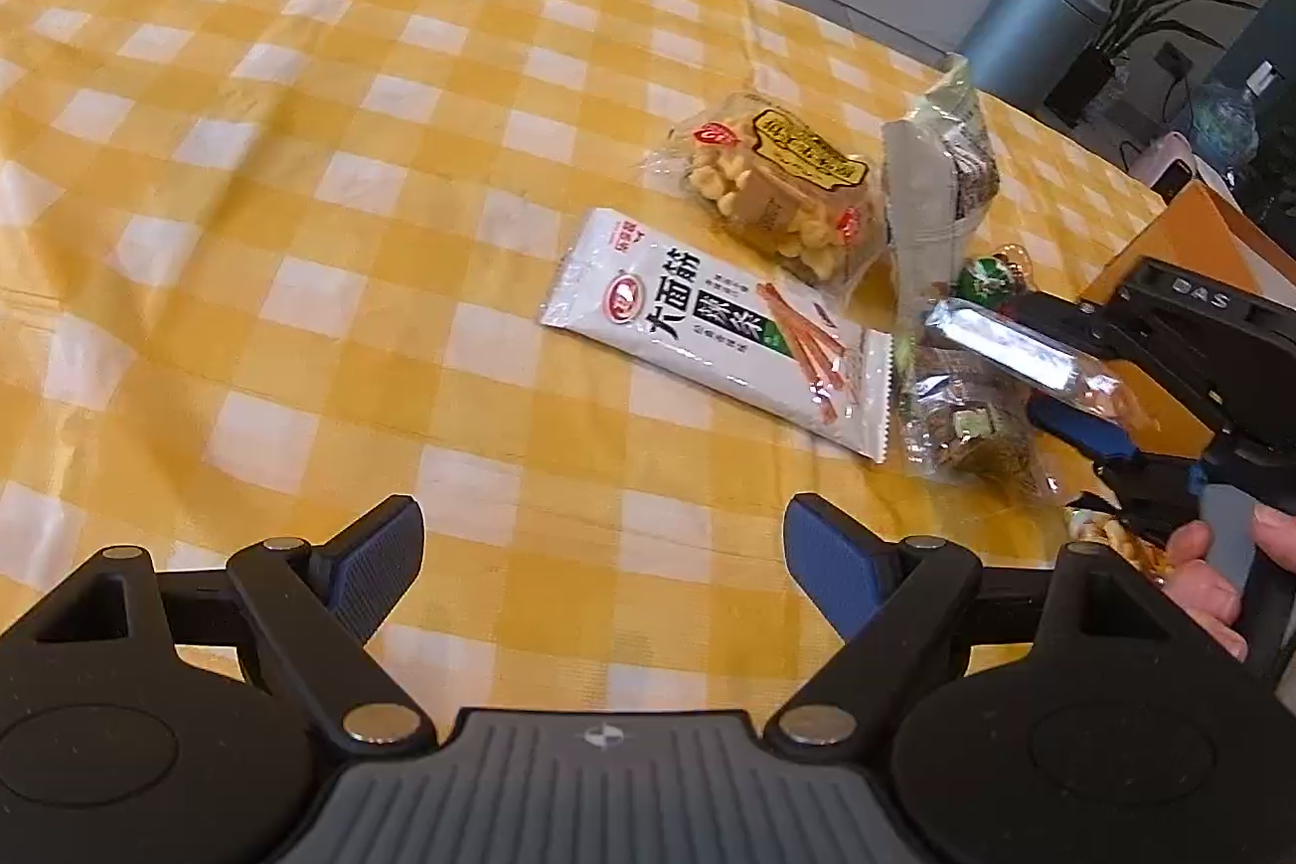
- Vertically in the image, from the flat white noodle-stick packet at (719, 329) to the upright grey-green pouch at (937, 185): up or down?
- Up
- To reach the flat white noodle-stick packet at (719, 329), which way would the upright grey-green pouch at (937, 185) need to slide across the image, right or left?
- Left
